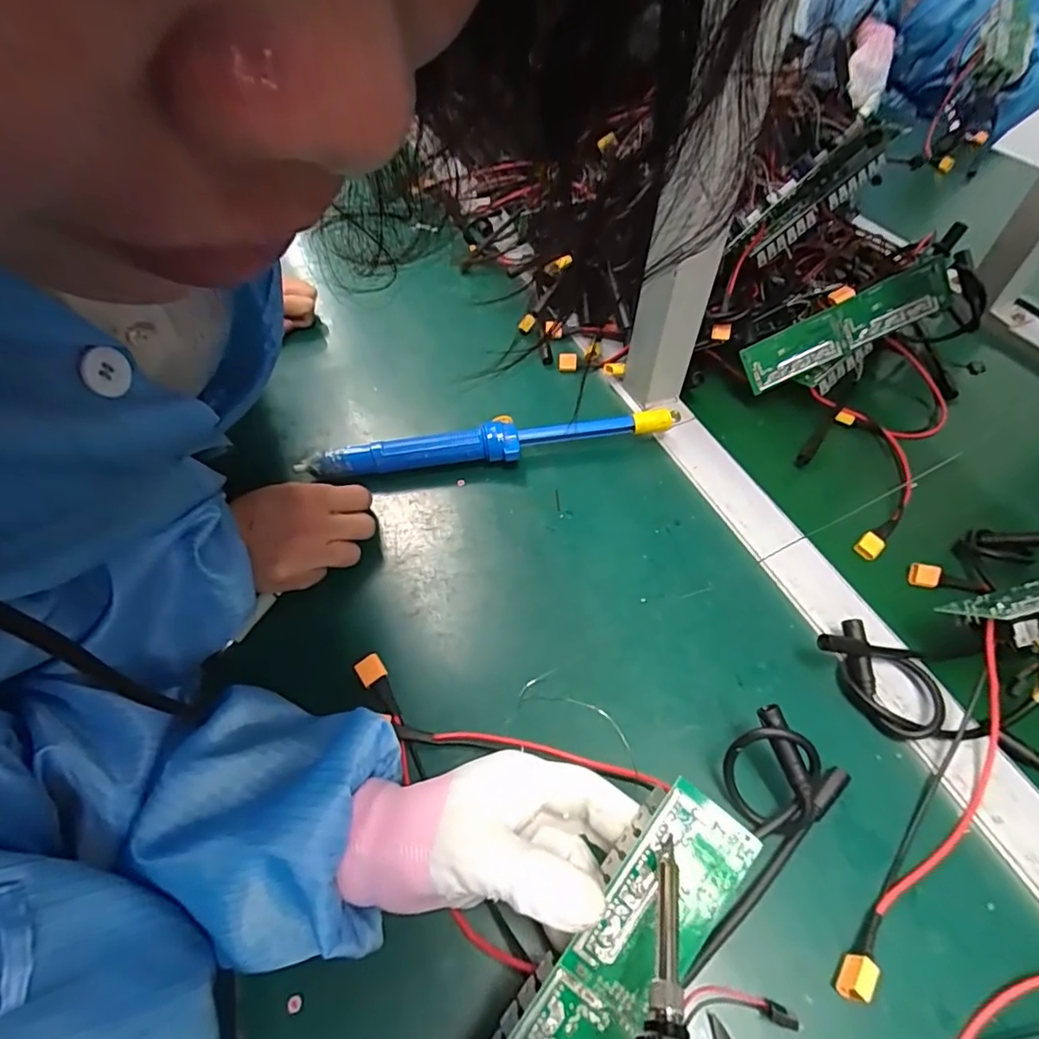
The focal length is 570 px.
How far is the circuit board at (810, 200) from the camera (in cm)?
51.5
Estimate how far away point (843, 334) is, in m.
0.502
